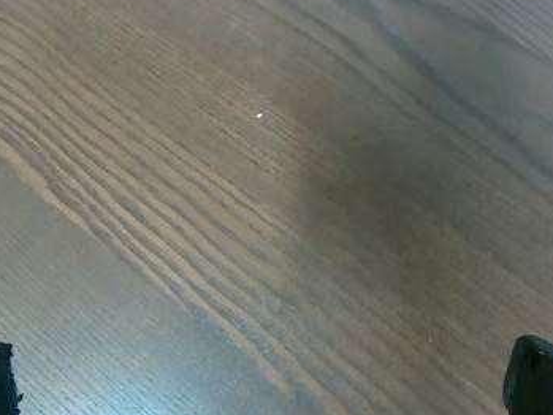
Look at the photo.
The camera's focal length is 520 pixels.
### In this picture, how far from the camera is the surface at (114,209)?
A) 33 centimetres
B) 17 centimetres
A

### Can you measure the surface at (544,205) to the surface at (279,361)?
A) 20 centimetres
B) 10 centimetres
A

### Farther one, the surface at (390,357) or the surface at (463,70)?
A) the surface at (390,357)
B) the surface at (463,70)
B

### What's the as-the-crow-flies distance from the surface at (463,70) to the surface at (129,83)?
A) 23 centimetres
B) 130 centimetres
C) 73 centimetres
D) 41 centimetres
A

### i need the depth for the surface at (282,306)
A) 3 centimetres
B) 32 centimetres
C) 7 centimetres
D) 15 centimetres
B

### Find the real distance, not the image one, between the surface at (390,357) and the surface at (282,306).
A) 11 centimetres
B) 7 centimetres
B

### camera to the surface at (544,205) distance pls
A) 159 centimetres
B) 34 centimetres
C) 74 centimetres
B

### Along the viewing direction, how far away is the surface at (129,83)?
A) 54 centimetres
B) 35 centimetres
B

